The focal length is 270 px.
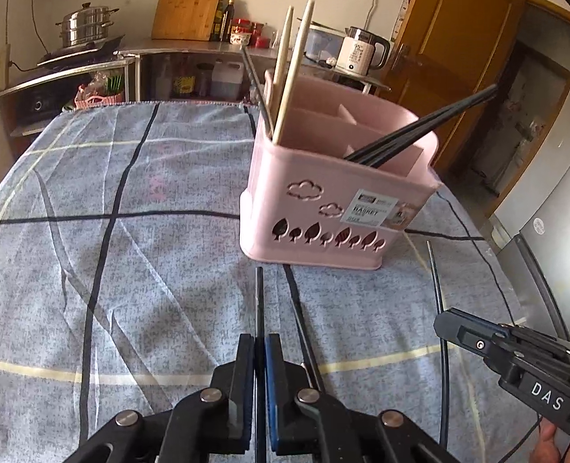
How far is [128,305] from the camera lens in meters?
0.17

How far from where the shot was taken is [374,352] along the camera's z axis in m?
0.20

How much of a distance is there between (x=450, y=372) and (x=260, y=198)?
237 mm

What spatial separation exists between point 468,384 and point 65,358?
0.36m

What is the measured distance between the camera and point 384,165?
0.23 metres

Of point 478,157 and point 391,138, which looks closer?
point 391,138

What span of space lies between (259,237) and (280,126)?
98 millimetres

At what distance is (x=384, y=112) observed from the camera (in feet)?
0.78

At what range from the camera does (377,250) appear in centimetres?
25.4

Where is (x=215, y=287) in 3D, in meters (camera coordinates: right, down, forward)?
(-0.053, 0.042, 0.201)

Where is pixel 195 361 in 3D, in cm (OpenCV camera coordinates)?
(-5.9, 8.6, 15.9)

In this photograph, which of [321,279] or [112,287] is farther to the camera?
[321,279]

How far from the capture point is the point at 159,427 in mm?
57

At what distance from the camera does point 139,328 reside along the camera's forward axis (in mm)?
161

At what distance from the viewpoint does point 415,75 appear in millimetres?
1158

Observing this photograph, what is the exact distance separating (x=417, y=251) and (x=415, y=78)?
4.370 feet

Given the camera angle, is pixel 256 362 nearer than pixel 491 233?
Yes
